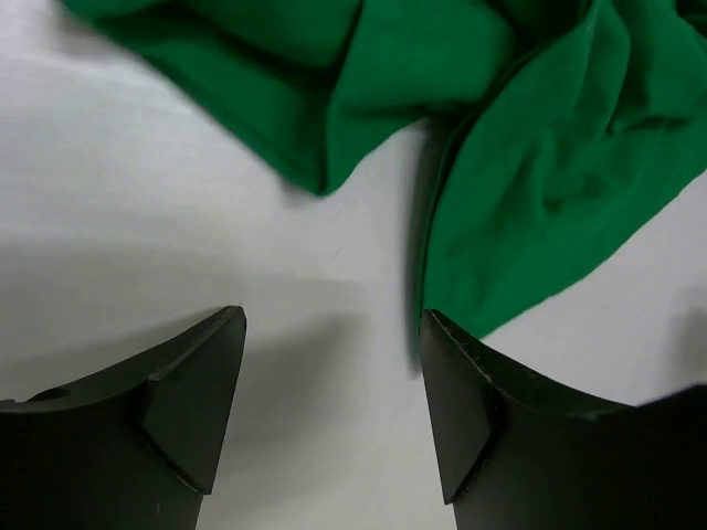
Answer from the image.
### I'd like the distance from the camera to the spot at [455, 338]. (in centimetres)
11.0 centimetres

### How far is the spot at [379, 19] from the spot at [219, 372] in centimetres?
11.8 centimetres

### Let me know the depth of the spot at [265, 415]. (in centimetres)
16.8 centimetres

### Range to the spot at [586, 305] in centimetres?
27.4 centimetres

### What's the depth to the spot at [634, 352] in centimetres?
32.6 centimetres

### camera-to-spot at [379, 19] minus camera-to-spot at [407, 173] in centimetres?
-4.4 centimetres

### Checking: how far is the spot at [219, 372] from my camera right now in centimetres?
12.3 centimetres

